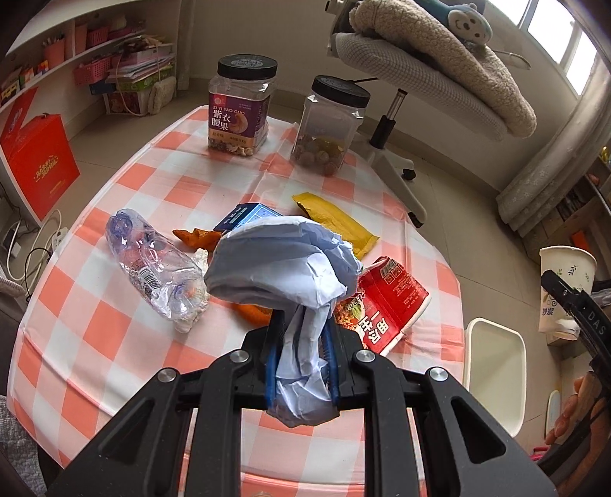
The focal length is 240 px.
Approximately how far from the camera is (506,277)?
2.774 ft

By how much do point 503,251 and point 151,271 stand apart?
143.1 cm

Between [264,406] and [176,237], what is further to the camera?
[176,237]

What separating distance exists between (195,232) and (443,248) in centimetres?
84.6

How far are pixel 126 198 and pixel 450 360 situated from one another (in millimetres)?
538

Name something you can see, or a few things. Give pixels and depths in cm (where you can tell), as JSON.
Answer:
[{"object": "blue box", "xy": [249, 214]}, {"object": "crumpled pale blue paper", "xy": [284, 260], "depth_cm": 9.3}, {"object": "pink checked table", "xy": [113, 345], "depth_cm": 18.1}, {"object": "yellow packet", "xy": [338, 220], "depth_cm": 32.9}, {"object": "red noodle tub", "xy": [384, 302], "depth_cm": 25.0}, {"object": "crushed clear bottle", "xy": [156, 267]}]

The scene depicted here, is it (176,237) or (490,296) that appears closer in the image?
(176,237)

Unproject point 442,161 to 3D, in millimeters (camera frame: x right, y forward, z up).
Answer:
(803, 1166, 508)

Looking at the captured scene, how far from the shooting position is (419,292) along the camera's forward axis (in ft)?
0.841

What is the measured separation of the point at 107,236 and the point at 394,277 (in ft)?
1.129

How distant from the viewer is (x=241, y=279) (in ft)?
0.303

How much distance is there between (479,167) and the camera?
3.648 feet

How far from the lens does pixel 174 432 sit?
4.7 centimetres

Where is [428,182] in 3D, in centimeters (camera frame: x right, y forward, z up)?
(61.1, 104.6, 33.1)

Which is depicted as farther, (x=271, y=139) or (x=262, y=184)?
(x=271, y=139)

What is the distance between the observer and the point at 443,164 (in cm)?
117.8

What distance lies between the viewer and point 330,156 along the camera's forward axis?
1.279 ft

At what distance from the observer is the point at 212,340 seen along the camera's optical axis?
0.221 metres
